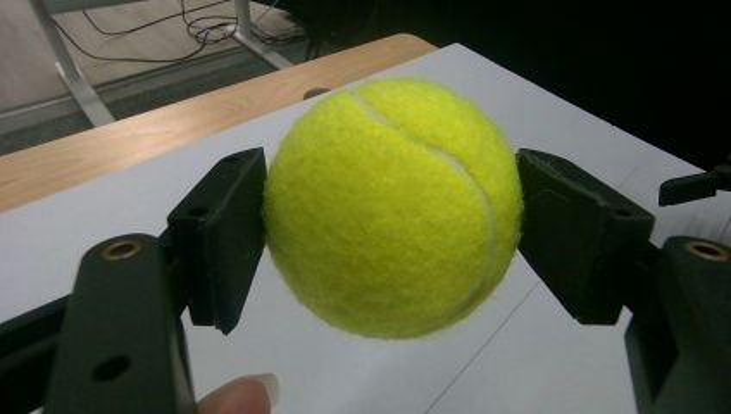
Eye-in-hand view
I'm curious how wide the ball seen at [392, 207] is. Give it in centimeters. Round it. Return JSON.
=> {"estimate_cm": 7}
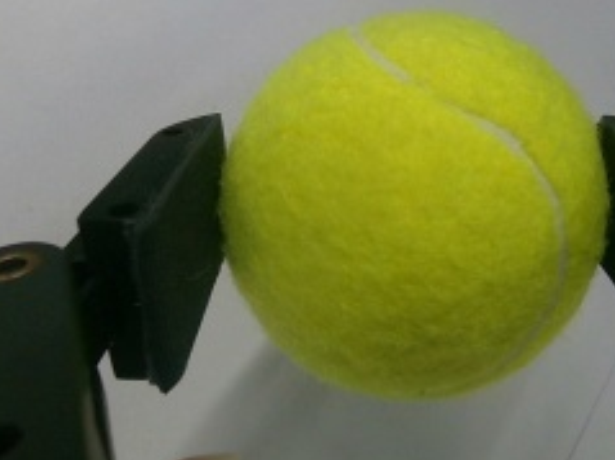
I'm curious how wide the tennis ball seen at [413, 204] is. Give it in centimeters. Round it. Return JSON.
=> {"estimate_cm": 7}
